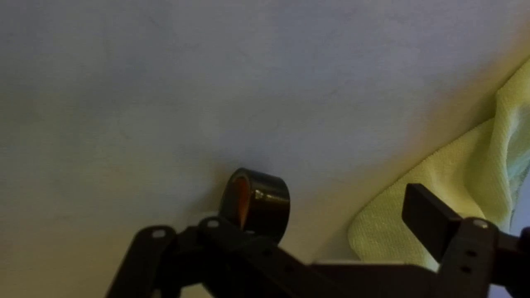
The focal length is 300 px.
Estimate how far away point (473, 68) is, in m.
0.24
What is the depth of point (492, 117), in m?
0.26
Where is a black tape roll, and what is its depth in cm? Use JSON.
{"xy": [256, 201], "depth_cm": 16.9}
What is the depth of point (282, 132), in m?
0.20
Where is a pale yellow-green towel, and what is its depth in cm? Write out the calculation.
Pixel: (473, 172)
Endpoints: (437, 151), (507, 229)
Size in pixels = sqrt((507 - 437)^2 + (229 - 151)^2) = 105 px
Real size: about 8.4 cm
Depth = focal length * real size / size in pixels = 300 * 8.4 / 105 = 24.0 cm
